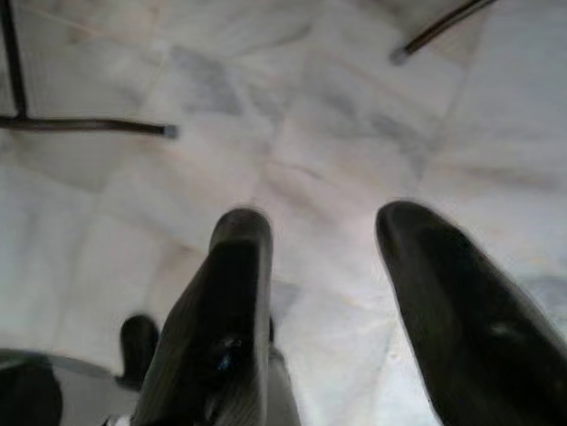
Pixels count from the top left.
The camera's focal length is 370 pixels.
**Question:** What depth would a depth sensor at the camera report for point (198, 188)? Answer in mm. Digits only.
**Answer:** 668

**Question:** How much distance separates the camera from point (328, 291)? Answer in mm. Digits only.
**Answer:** 637

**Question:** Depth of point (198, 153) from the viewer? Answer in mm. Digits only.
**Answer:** 678

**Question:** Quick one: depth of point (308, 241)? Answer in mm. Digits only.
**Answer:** 651

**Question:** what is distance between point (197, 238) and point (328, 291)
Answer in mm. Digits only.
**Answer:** 248

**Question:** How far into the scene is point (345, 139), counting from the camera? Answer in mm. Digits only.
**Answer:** 678

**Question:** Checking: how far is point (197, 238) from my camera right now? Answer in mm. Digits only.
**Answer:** 654

